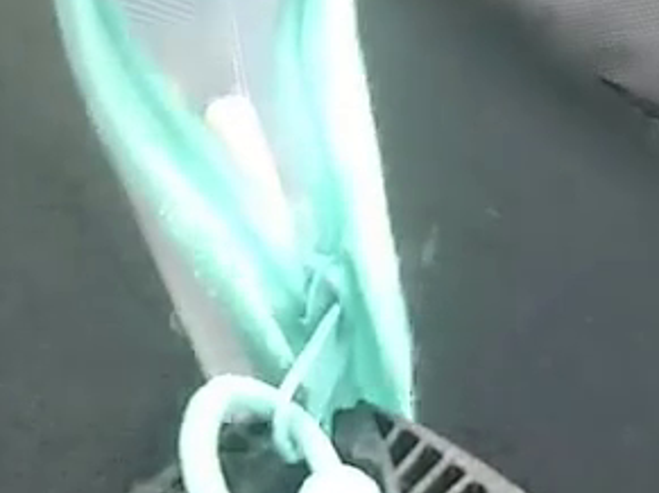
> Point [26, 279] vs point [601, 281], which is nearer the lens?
point [26, 279]
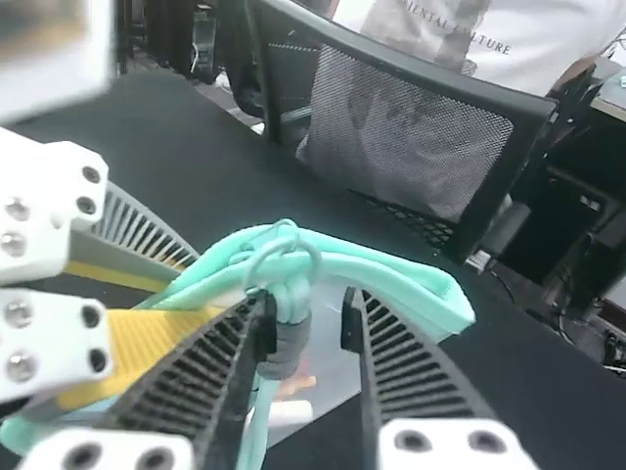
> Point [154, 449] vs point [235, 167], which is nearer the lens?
point [154, 449]
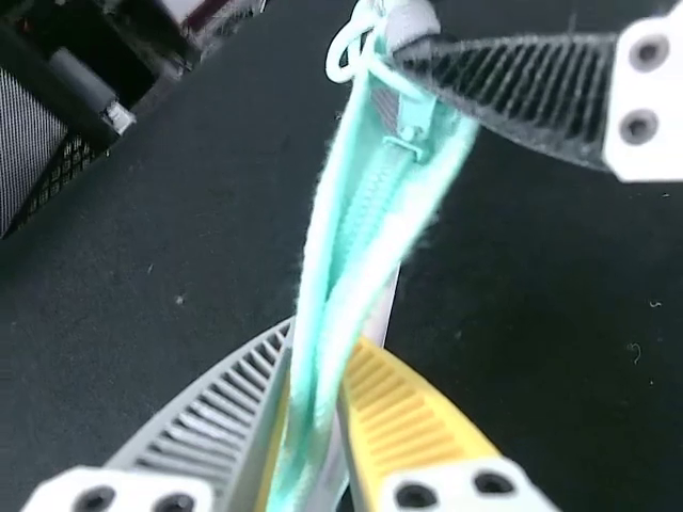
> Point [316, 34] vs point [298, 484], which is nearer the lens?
point [298, 484]
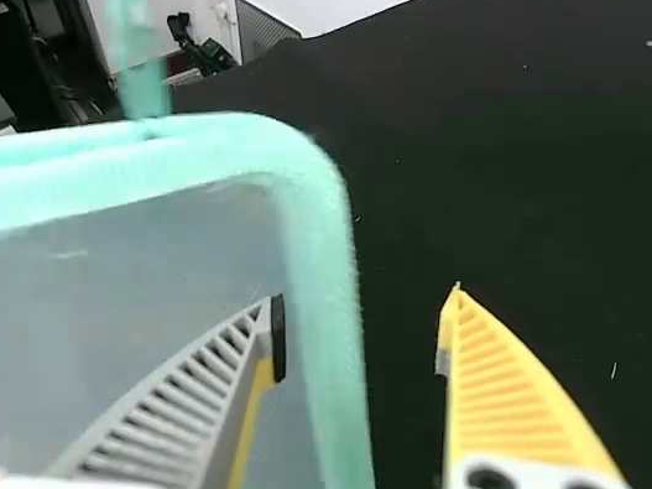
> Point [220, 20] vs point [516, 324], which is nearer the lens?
point [516, 324]
